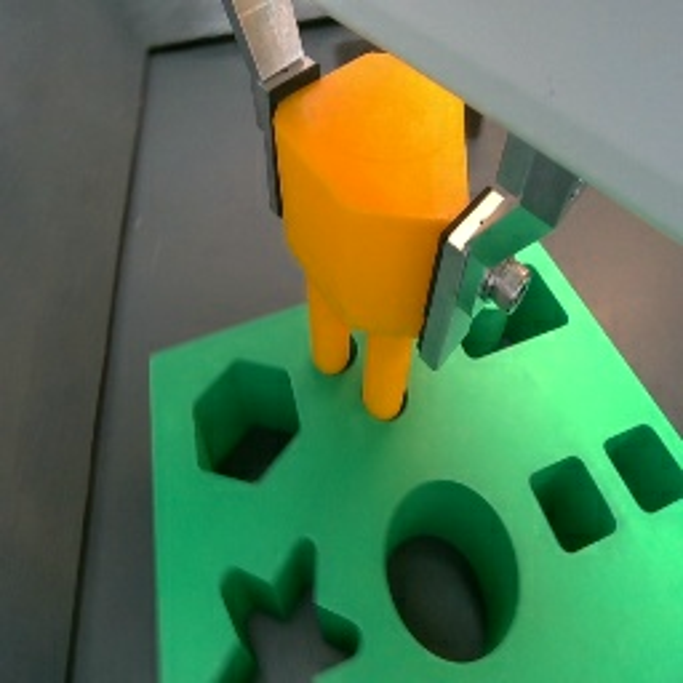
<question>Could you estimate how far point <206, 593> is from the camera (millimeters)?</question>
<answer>162 mm</answer>
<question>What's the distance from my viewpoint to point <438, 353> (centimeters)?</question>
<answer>13.6 cm</answer>
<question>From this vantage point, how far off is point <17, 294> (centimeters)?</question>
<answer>24.8 cm</answer>
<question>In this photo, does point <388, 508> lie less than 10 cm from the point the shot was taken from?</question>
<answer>no</answer>
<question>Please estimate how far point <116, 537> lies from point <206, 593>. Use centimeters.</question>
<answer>9.2 cm</answer>
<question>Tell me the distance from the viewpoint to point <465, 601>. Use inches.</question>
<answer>7.9 in</answer>
